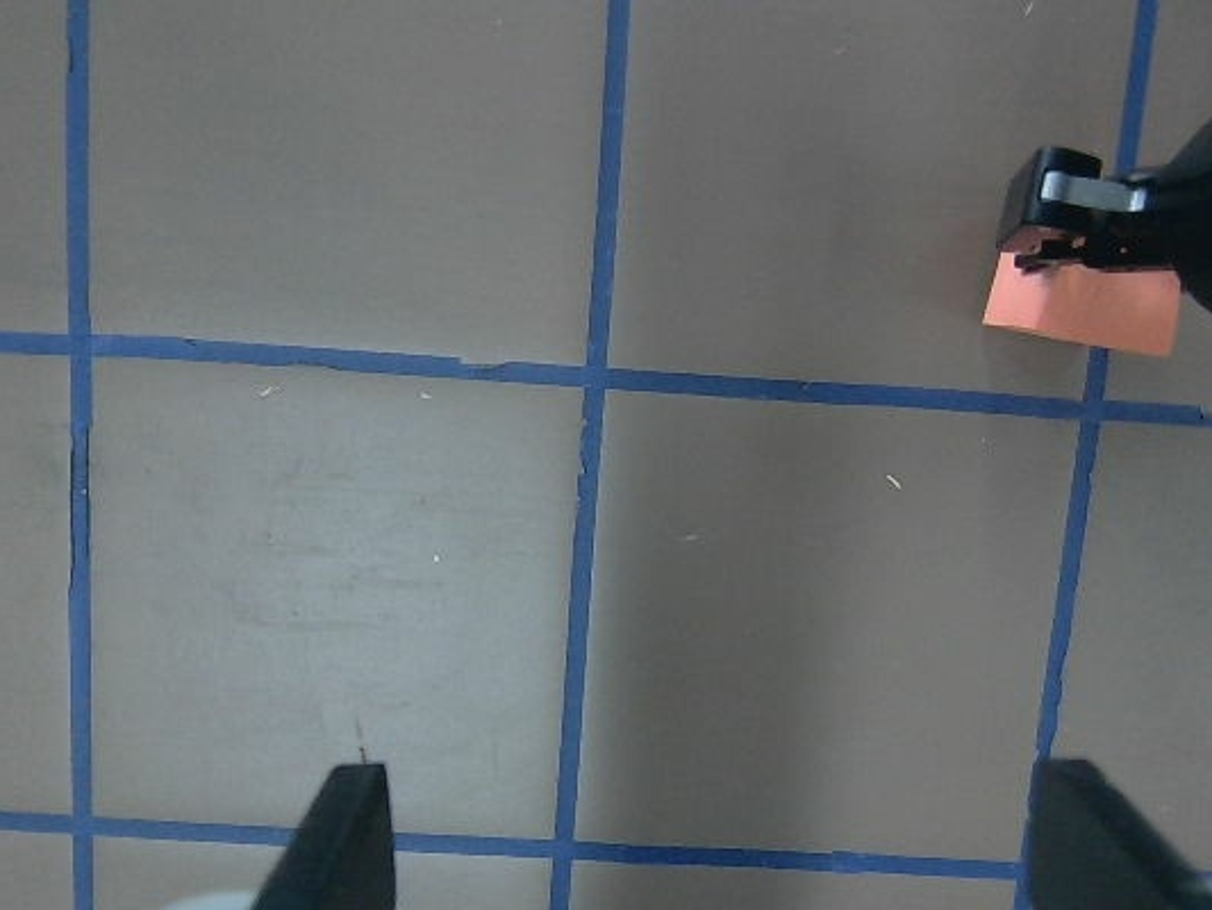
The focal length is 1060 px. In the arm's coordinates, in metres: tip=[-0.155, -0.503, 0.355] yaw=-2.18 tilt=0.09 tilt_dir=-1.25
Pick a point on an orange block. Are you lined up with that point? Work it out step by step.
Orange block: pixel (1081, 305)
Spot straight below the gripper: (634, 506)
Gap right in the image ≈ 0.186 m
Gap up in the image ≈ 0.088 m
Image right, in the arm's axes = (cos(yaw), sin(yaw)) = (cos(-2.18), sin(-2.18)) = (-0.572, -0.820)
Image up, in the arm's axes = (-sin(yaw), cos(yaw)) = (0.820, -0.572)
Move = gap right · image right + gap up · image up = 0.186 · (-0.572, -0.820) + 0.088 · (0.820, -0.572) = (-0.034, -0.203) m
New position = tip + move = (-0.155, -0.503) + (-0.034, -0.203) = (-0.189, -0.706) m
Length of the move = √((-0.034)² + (-0.203)²) = 0.206 m
Lined up (within 0.02 m)? 0.206 ≥ 0.02, so no
